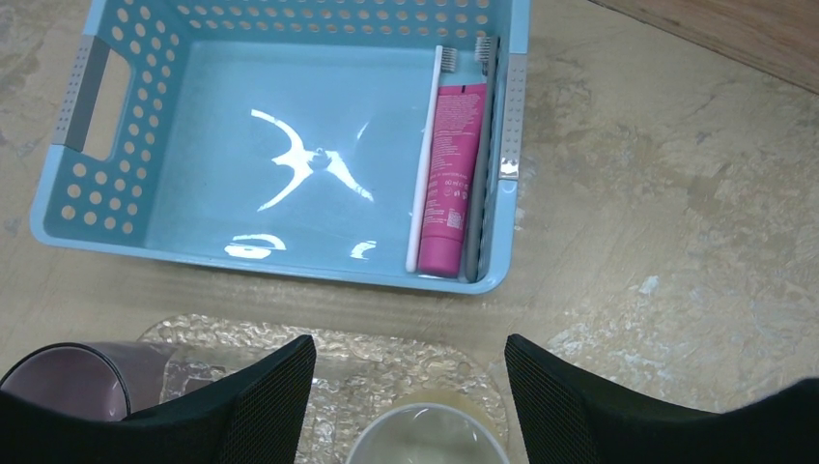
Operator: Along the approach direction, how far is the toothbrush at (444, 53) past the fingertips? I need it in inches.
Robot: 10.3
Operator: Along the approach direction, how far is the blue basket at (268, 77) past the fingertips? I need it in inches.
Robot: 10.7
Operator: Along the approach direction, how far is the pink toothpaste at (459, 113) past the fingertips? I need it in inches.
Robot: 8.4
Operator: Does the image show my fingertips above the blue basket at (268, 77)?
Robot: no
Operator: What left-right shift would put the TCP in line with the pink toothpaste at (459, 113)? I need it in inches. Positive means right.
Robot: 1.5
